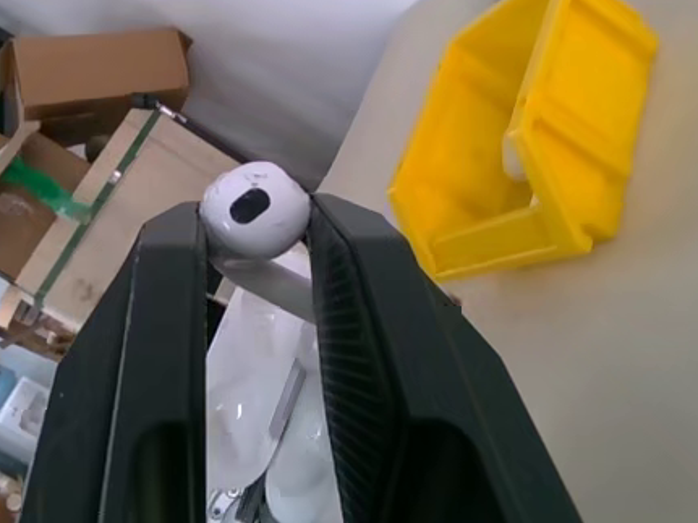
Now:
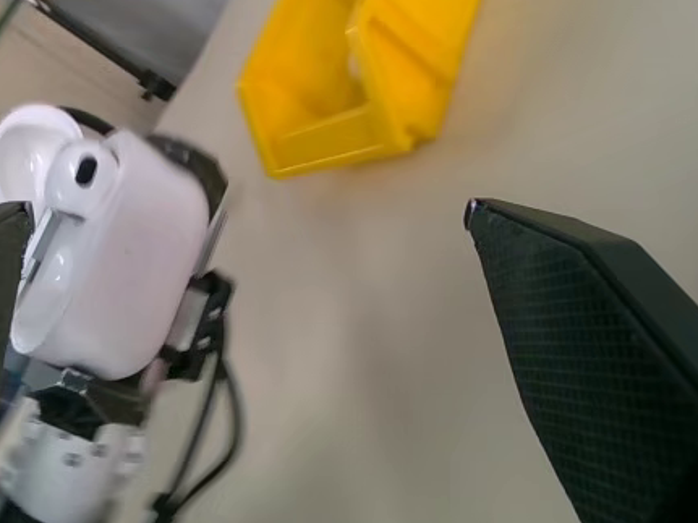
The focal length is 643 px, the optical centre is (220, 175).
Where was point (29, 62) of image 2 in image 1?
[168, 171]
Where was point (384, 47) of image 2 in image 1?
[550, 146]
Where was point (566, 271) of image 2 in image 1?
on the gripper
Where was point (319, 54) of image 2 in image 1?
[472, 154]
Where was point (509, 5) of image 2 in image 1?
[682, 96]
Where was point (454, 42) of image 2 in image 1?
[623, 137]
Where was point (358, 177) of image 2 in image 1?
[526, 279]
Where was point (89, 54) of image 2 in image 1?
[224, 161]
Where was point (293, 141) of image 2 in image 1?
[454, 244]
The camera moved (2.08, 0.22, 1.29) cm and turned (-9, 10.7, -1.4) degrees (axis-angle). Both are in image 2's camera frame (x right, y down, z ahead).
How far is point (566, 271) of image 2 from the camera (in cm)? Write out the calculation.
In image 1: it moves with the camera, so can't triangulate
Depth ≈ 7.6 cm
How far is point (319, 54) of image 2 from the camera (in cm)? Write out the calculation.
In image 1: (472, 154)
Lens distortion: small
Without the rotation = (472, 154) rotated by (9, -10.7, 1.4) degrees = (346, 60)
Parallax in x = 346 − 319 = 27 px
Pixels from centre = 346 − 220 = 126 px
Depth = (focal length × move right − pixels from centre × move ahead) / parallax = (643 × 2.08 − 126 × 1.29) / 27 = (1337.44 − 162.54) / 27 = 1174.9 / 27 = 43.5 cm
